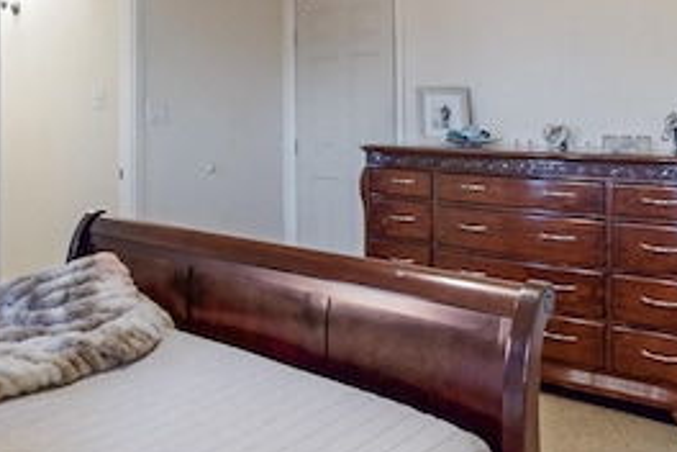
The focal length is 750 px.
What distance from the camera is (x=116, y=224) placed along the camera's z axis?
2623 mm

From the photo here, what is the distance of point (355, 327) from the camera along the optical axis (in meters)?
1.88

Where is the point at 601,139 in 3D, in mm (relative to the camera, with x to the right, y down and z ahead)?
(1310, -440, 3707)

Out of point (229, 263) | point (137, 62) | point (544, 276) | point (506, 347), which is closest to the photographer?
point (506, 347)

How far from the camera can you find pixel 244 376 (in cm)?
186

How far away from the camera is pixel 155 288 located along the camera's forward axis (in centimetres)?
241

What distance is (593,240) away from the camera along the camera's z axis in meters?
3.25

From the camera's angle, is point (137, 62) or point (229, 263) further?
point (137, 62)

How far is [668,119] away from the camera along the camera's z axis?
11.4 feet

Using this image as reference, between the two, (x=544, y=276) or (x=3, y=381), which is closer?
(x=3, y=381)

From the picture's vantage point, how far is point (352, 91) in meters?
4.62

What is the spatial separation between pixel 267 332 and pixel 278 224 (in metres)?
2.93

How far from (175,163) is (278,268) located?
2.38 m

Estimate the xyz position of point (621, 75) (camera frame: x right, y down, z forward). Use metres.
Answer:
(1.40, -0.75, 3.63)

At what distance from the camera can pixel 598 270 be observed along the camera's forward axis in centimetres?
325

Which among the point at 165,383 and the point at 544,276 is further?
the point at 544,276

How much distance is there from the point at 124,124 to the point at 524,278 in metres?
2.26

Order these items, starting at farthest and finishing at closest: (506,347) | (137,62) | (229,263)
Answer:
(137,62), (229,263), (506,347)

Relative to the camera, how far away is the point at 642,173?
10.1ft

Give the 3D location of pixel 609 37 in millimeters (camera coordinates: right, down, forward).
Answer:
(1349, -945, 3631)

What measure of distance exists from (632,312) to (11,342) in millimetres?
2395

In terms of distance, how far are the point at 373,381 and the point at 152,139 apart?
270 cm

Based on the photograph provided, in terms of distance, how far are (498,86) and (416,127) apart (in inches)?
22.2
